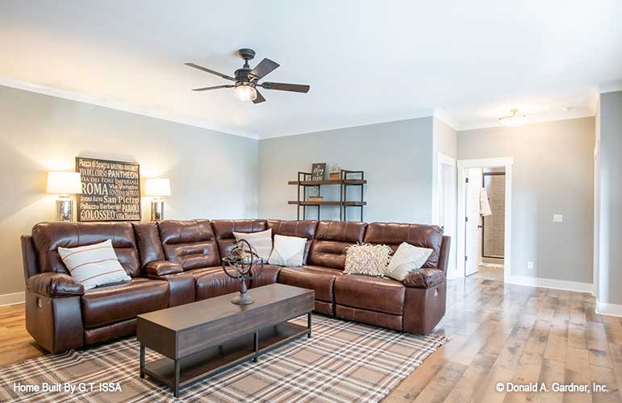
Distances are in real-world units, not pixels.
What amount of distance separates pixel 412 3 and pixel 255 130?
16.0ft

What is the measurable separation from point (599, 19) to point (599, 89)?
1984mm

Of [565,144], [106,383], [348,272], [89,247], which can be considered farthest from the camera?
[565,144]

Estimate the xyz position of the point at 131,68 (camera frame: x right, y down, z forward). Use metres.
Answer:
(-1.89, -1.41, 3.89)

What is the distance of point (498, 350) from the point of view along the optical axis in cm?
312

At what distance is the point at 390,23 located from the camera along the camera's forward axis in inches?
112

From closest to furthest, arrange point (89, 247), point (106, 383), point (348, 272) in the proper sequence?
point (106, 383), point (89, 247), point (348, 272)

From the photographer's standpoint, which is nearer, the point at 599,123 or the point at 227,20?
the point at 227,20

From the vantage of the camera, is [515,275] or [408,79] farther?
[515,275]

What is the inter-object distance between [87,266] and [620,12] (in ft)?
15.2

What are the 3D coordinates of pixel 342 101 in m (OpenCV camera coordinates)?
(0.43, -1.37, 5.09)

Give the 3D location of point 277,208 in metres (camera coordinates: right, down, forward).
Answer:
(-0.65, 0.13, 7.23)

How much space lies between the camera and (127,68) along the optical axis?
12.8 feet

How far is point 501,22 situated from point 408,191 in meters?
3.06

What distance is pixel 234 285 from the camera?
165 inches

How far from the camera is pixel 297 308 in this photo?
3197mm

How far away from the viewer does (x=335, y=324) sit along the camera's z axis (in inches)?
148

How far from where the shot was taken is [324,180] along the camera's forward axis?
6.27 metres

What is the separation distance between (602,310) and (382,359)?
121 inches

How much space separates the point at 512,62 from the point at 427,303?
246 centimetres

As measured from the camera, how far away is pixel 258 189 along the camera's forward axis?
7.54m

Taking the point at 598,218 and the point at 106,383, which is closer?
the point at 106,383

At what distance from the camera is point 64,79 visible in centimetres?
423
